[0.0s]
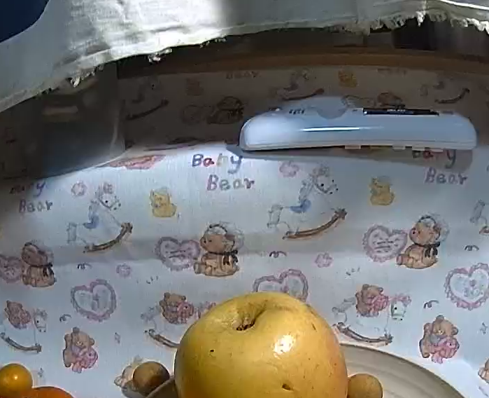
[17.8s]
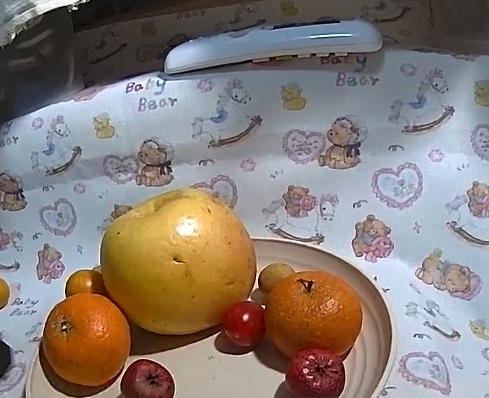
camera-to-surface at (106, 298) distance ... 22.0 centimeters
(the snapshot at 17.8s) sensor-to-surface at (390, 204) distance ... 29.4 centimeters
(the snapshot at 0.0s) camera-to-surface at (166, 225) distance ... 26.5 centimeters
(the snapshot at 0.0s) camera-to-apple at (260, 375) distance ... 17.1 centimeters
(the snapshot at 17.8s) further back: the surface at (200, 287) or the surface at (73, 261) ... the surface at (73, 261)
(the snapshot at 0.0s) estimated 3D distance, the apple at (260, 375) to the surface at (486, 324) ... 18.4 centimeters
